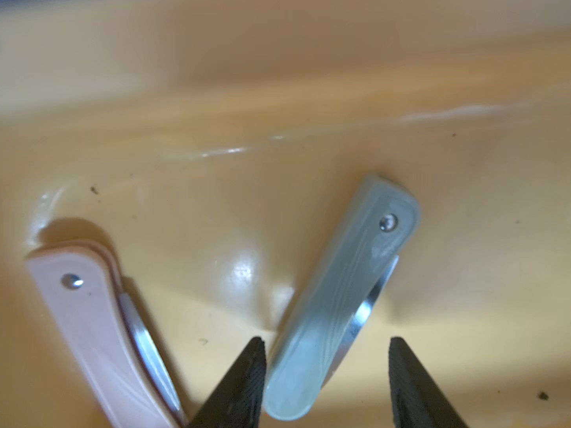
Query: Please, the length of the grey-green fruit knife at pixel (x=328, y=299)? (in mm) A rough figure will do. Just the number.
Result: 96
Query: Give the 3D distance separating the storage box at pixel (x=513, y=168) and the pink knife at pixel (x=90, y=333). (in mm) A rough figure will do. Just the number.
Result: 160
